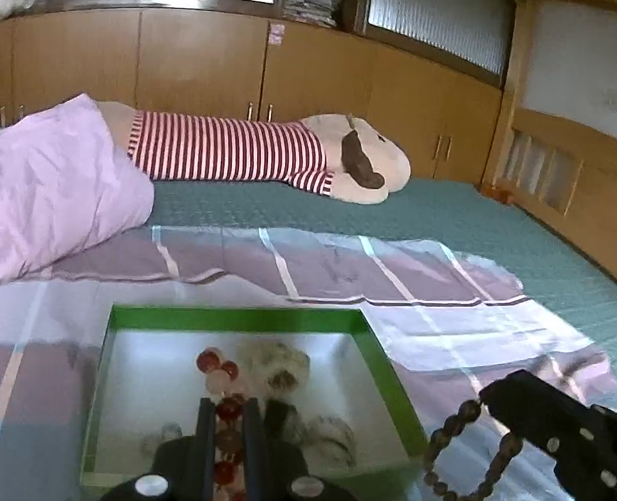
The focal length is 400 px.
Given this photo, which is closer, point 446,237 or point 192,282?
point 192,282

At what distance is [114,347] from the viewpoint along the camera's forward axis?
0.36m

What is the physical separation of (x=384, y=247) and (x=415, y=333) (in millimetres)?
244

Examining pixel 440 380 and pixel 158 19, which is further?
pixel 158 19

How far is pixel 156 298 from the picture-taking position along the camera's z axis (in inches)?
19.77

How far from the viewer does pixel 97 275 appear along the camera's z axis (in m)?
0.52

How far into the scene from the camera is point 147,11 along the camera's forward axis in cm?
92.9

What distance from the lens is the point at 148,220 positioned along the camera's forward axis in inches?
28.47

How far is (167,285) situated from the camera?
1.755 ft

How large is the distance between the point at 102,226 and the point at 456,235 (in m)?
0.83

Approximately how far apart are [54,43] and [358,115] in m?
0.99

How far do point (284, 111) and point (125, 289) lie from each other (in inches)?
35.32

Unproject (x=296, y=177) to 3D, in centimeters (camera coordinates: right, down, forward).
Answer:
(-2.8, -19.2, 103.4)

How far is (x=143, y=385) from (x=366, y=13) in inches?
52.82

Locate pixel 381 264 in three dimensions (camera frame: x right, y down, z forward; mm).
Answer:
(135, 23, 723)

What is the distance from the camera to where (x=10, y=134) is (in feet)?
1.75

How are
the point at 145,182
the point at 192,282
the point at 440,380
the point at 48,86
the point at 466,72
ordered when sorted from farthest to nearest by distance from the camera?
the point at 466,72, the point at 48,86, the point at 145,182, the point at 192,282, the point at 440,380

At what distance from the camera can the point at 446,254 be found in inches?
32.23

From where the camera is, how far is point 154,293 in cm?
51.1

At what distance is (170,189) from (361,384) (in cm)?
67.3

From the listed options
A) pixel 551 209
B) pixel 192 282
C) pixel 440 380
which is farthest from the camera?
pixel 551 209

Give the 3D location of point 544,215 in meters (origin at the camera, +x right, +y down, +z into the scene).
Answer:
(0.948, -0.170, 1.374)

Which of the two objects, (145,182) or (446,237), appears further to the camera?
(446,237)
